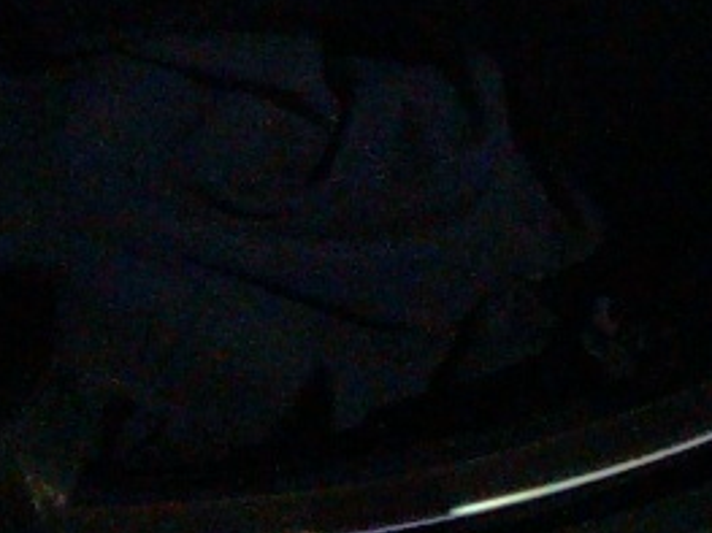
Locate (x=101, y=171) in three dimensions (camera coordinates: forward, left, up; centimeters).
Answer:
(26.8, 6.2, 2.3)

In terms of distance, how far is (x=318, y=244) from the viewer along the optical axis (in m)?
0.270

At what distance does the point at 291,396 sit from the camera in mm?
285

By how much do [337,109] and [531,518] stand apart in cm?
11.2

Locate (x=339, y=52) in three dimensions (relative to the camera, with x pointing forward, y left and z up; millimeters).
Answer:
(281, 4, 56)

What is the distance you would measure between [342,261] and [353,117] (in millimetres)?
36

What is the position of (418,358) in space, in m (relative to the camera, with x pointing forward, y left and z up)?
(0.297, -0.017, -0.025)

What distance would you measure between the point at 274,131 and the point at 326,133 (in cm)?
1.3

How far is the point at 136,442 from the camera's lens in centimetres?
28.0

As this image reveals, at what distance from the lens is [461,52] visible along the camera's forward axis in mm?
288

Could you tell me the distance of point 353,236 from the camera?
27.1 cm

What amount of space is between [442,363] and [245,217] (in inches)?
2.90

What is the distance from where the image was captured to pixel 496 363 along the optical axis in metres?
0.315

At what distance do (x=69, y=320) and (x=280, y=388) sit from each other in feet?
0.182

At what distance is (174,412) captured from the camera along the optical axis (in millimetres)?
279

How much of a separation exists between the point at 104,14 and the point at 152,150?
41 mm

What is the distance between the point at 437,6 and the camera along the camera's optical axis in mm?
294

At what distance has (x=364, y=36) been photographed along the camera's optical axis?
286 millimetres
